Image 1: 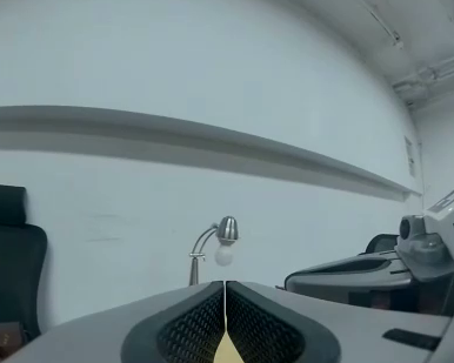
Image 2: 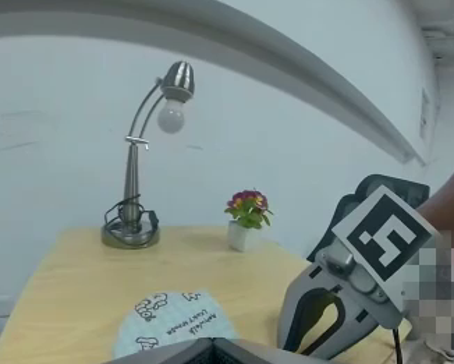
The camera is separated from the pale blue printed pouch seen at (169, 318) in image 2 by 15.5 cm.
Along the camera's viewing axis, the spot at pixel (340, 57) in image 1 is 135.2 cm out.
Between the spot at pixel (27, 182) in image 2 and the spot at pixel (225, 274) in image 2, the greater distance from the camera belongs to the spot at pixel (27, 182) in image 2.
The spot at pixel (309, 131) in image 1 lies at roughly 98.1 cm from the camera.
